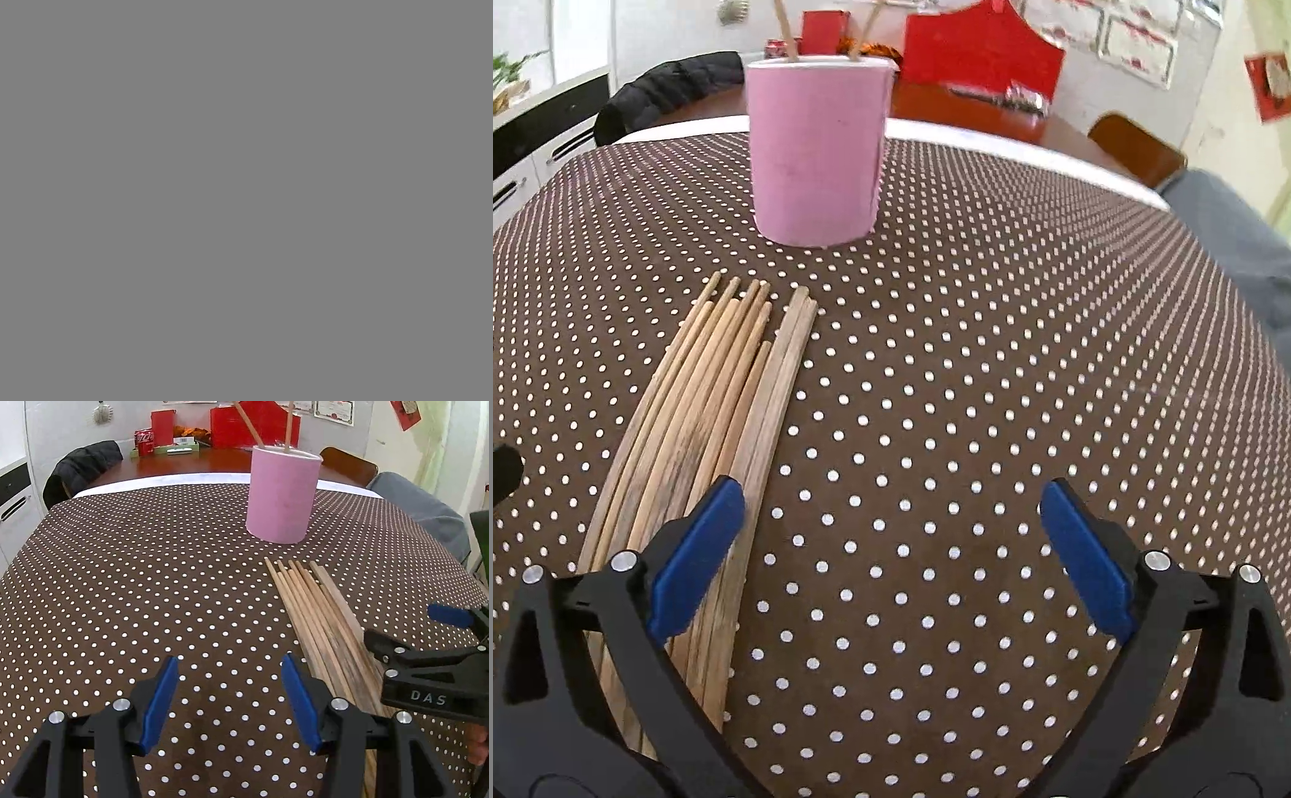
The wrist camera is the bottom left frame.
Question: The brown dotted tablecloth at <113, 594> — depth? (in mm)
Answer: The brown dotted tablecloth at <113, 594> sits about 186 millimetres away.

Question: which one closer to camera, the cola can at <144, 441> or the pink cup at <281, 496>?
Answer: It's the pink cup.

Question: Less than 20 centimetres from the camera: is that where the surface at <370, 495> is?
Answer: no

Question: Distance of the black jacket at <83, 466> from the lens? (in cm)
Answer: 53.3 centimetres, roughly.

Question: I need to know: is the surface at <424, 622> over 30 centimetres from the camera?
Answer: no

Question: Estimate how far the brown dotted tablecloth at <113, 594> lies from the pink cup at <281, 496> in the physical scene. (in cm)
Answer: It comes to 19.7 centimetres.

